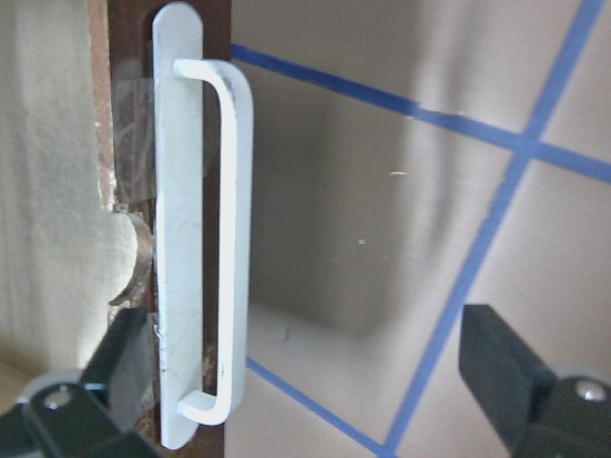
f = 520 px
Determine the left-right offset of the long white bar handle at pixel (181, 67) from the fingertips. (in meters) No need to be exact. That's 0.04m to the left.
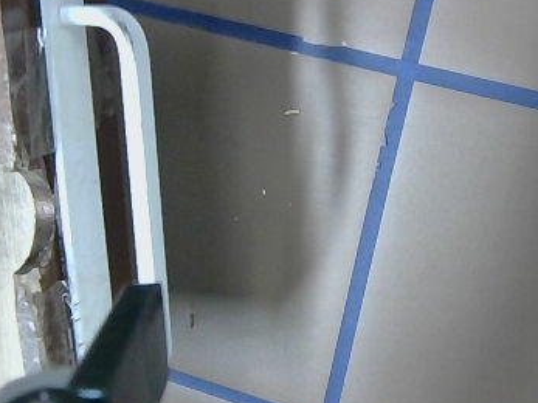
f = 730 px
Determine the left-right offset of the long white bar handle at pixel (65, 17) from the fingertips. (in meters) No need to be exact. That's 0.11m to the left.
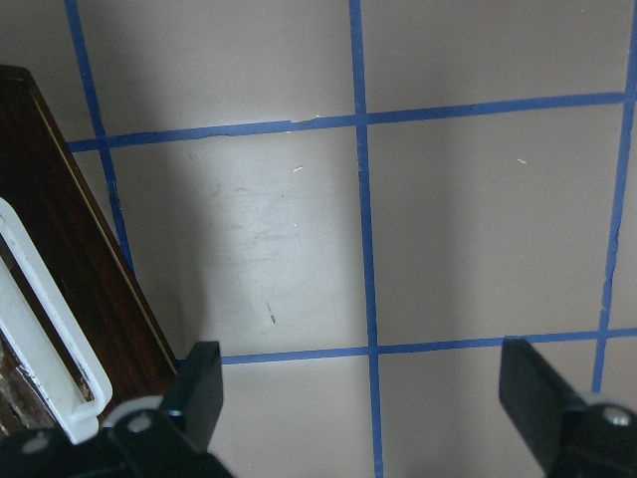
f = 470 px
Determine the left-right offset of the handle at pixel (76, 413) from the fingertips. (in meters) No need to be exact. That's 0.19m to the left.
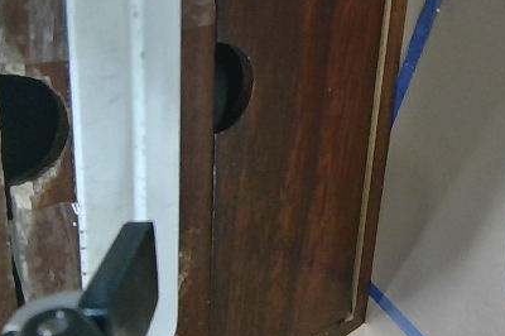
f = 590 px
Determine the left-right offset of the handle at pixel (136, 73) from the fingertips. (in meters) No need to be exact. That's 0.06m to the left.
